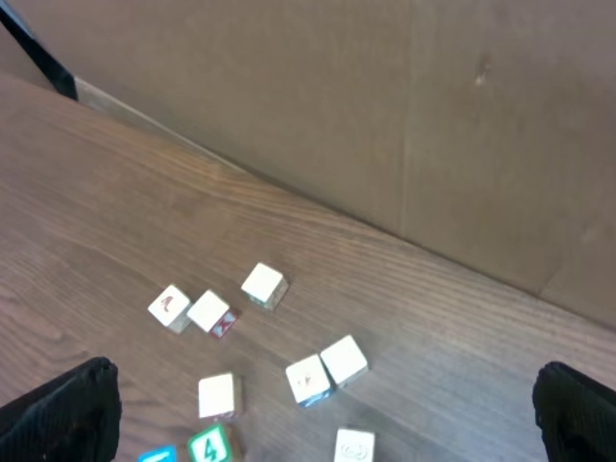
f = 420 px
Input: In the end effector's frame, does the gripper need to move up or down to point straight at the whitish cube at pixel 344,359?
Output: Down.
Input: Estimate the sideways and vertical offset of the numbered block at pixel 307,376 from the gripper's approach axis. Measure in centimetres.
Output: Left by 2.6 cm, then down by 18.9 cm.
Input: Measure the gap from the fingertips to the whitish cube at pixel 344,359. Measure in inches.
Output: ~10.7 in.
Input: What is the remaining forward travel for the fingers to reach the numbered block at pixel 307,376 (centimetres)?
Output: ~19.7 cm.
